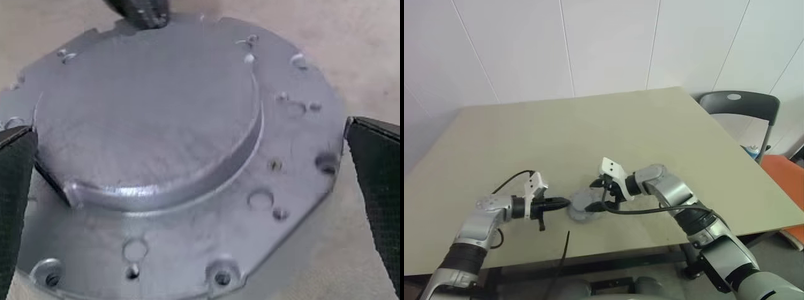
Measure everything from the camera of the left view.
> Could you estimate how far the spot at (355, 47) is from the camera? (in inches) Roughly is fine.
I'd say 7in.
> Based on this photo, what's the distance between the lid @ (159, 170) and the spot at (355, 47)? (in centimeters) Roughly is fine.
Approximately 11cm.
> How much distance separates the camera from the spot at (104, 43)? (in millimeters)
Maybe 119mm.
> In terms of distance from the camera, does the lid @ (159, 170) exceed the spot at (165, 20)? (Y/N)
N
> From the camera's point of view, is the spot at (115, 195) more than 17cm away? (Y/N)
N
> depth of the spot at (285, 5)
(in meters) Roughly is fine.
The depth is 0.19m.
